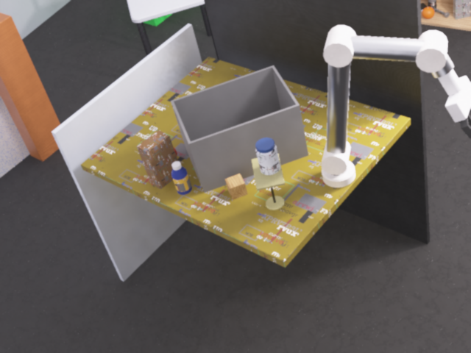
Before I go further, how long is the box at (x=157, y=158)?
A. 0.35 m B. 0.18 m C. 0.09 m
B
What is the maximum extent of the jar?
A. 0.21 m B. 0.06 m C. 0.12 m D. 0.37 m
C
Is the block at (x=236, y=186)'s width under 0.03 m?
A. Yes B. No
B
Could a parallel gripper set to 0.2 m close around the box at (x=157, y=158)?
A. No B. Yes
B
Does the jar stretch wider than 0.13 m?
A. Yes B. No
B
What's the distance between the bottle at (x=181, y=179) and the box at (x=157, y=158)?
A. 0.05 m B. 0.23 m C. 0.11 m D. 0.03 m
C
